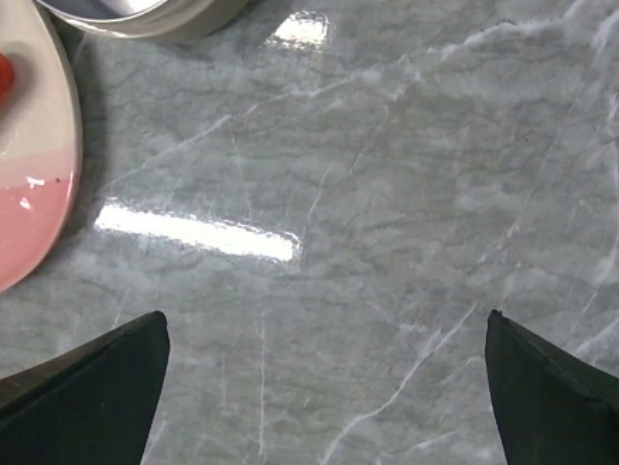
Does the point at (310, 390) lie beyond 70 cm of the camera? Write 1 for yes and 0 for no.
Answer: 0
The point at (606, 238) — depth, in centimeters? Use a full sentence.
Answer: The point at (606, 238) has a depth from the camera of 24.4 cm.
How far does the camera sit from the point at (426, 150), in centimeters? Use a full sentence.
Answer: Seen from the camera, the point at (426, 150) lies at a depth of 25.6 cm.
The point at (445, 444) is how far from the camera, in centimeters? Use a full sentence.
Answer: The point at (445, 444) appears at a camera distance of 28.5 cm.
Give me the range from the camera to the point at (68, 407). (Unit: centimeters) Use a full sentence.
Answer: The camera is separated from the point at (68, 407) by 9.9 cm.
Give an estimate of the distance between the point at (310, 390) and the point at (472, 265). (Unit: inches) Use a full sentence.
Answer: Taking depth into account, the point at (310, 390) and the point at (472, 265) are 4.4 in apart.
